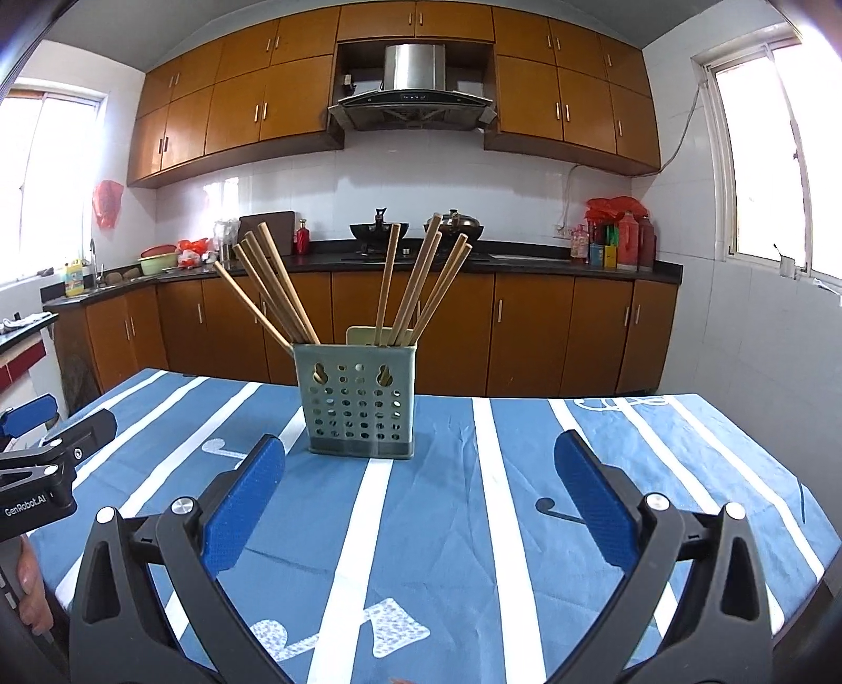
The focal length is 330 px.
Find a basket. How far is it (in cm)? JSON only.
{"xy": [358, 388], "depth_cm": 34.3}
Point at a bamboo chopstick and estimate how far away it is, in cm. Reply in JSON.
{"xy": [288, 348], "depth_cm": 34.1}
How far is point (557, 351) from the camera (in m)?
1.580
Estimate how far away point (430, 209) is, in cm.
190.1
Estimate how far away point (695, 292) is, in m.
1.315
